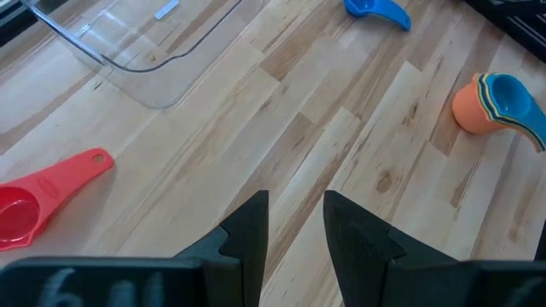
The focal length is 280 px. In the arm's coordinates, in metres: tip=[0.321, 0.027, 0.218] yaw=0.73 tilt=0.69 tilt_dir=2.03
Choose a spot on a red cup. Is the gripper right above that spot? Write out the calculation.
Red cup: pixel (34, 196)
Spot straight below the gripper: (242, 230)
Error right in the image ≈ -0.205 m
Error up in the image ≈ 0.028 m
Image right, in the arm's axes = (cos(yaw), sin(yaw)) = (cos(0.73), sin(0.73)) = (0.745, 0.667)
Image up, in the arm's axes = (-sin(yaw), cos(yaw)) = (-0.667, 0.745)
Move = error right × image right + error up × image up = -0.205 × (0.745, 0.667) + 0.028 × (-0.667, 0.745) = (-0.171, -0.116) m
New position = tip + move = (0.321, 0.027) + (-0.171, -0.116) = (0.150, -0.089) m
Distance to move = √((-0.171)² + (-0.116)²) = 0.207 m
Lined up (within 0.02 m)? 0.207 ≥ 0.02, so no
